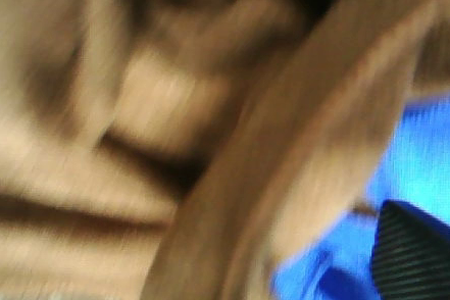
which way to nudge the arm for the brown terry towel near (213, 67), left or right right
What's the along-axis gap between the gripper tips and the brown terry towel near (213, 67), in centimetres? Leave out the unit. 4.5
